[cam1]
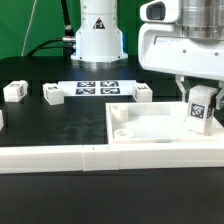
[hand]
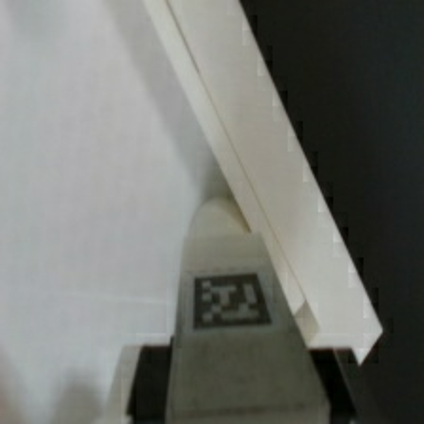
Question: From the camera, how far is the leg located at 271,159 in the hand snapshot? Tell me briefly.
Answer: 11 cm, roughly.

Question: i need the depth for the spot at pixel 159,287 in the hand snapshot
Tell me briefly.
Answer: Around 14 cm.

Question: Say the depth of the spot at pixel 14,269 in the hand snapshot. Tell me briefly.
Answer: 14 cm, roughly.

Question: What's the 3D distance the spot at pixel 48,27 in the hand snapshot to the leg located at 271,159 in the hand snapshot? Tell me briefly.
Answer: Roughly 10 cm in a straight line.

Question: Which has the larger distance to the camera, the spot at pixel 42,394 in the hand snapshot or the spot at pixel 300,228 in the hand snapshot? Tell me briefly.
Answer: The spot at pixel 42,394 in the hand snapshot lies farther out.

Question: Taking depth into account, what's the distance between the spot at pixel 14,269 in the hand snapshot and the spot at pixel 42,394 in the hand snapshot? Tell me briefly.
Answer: Somewhere around 4 cm.

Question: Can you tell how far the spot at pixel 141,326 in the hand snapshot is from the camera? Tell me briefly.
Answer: Close to 15 cm.

